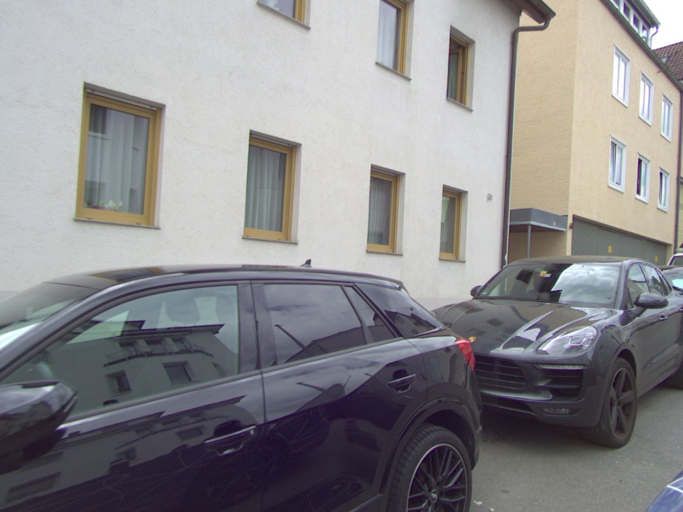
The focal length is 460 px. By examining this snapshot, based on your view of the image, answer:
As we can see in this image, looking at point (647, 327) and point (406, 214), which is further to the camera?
point (406, 214)

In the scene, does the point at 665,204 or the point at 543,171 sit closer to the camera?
the point at 543,171

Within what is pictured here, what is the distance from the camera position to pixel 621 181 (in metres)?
15.3

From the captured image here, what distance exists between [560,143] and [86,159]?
40.1ft

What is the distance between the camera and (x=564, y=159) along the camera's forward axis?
512 inches

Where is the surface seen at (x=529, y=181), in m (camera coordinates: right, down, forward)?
(5.40, -2.06, 13.65)

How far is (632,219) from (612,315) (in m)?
14.0

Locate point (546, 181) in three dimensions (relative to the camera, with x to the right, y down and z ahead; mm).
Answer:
(5752, -2040, 13367)

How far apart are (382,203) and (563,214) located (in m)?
6.92

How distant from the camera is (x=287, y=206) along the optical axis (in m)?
6.41

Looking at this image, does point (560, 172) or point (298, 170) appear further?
point (560, 172)

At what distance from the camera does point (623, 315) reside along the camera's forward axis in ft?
13.7

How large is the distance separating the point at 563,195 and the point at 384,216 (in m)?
7.38

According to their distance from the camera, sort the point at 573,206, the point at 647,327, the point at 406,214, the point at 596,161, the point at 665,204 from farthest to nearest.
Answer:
1. the point at 665,204
2. the point at 596,161
3. the point at 573,206
4. the point at 406,214
5. the point at 647,327

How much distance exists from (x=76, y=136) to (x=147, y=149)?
80cm

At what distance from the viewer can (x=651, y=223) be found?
57.2 ft

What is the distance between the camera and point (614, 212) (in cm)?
1494

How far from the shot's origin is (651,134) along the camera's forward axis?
56.5ft

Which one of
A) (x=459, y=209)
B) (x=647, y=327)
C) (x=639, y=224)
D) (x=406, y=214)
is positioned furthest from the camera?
(x=639, y=224)

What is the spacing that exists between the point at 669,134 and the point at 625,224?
585cm

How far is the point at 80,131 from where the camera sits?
4.54 m

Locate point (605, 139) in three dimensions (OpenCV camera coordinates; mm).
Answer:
(7889, -3376, 14341)

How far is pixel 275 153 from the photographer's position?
653cm
